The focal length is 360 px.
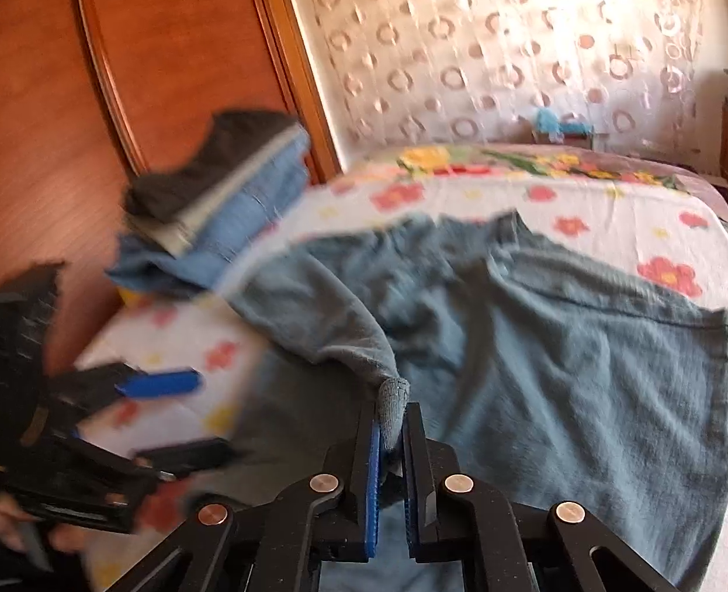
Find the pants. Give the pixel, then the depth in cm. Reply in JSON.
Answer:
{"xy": [251, 191], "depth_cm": 36.7}

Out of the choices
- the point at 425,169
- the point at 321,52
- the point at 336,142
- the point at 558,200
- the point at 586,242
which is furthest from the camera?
the point at 336,142

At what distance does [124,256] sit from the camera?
34.8cm

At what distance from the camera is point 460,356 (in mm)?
201

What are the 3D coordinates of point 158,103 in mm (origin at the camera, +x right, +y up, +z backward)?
(-588, 550, -800)

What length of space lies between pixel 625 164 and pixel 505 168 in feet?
1.58

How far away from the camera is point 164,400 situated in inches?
9.52

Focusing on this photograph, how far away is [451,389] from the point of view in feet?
0.61

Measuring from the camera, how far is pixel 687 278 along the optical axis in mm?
200

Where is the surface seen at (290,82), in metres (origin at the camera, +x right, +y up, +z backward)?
(-0.297, 0.827, -1.212)

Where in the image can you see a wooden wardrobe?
[42,128]

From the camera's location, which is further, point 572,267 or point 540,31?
point 540,31

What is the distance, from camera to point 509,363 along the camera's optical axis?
182 millimetres

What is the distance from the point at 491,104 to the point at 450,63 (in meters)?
0.32

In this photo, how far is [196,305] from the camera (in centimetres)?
34.6

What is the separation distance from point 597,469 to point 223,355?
26.3cm

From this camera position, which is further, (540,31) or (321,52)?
(321,52)

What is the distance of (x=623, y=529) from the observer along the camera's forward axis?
0.10m

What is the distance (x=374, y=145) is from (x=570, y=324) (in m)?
2.27
